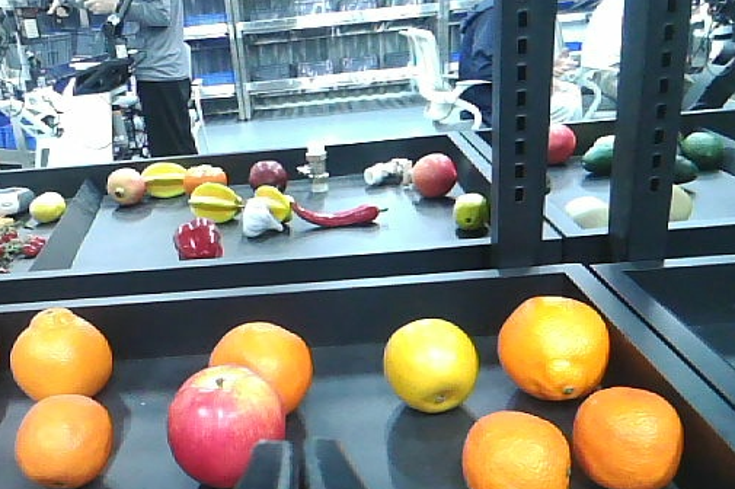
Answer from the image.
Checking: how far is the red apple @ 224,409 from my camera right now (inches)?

It's roughly 21.6 in from the lens.

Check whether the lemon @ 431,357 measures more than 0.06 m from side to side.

yes

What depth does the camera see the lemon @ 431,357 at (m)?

Around 0.623 m.

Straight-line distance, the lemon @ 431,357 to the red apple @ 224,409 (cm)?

My estimate is 19.0 cm.

